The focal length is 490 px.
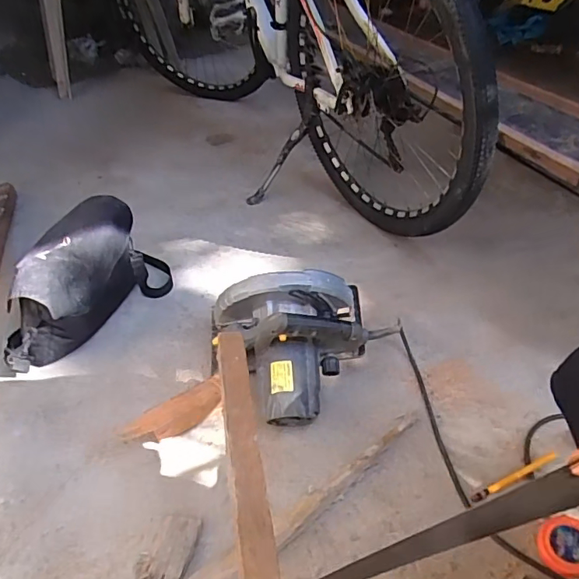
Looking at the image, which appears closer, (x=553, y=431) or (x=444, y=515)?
(x=444, y=515)

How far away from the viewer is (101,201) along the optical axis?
977mm

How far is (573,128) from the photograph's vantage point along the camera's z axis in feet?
5.44

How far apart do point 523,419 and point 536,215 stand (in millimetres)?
689

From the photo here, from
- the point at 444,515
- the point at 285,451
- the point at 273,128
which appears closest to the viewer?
the point at 444,515

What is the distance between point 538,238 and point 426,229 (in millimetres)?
323

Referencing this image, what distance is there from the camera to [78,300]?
2.795 feet

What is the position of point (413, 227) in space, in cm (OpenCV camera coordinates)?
(28.1, -14.0, 112.1)

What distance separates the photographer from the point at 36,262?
871 millimetres

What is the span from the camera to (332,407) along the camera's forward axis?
0.83 m

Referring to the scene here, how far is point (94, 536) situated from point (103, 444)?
147mm

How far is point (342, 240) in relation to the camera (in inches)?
48.20

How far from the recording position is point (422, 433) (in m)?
0.78

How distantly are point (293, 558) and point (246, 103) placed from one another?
169.6 cm

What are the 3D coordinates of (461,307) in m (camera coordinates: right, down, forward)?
(0.358, 0.038, 1.026)

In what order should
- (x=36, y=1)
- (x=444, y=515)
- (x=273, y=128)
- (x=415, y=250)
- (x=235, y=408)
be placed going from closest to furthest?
(x=235, y=408) < (x=444, y=515) < (x=415, y=250) < (x=273, y=128) < (x=36, y=1)

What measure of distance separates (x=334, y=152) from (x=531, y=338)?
2.252 feet

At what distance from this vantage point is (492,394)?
84.6cm

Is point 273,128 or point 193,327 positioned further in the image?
point 273,128

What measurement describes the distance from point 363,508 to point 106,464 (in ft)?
1.29

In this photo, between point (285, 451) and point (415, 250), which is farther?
point (415, 250)

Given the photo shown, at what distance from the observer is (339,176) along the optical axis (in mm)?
1306

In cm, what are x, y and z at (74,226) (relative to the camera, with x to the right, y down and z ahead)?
(-41.5, -12.2, 95.3)
